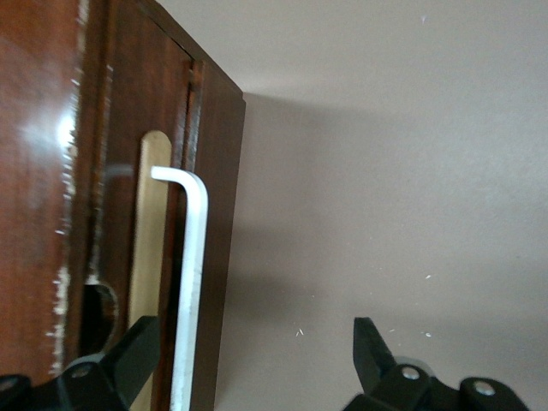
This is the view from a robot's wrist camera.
- What is the distance between the camera and the drawer at <153, 257> (metres)? Round it. Digits only.
= 0.19
- The handle bar at <190, 282> vs point <153, 346>: is the first one nearer the camera?
= No.
- Please tell me whether point <35, 208> or point <461, 197> is farther from the camera.
= point <461, 197>
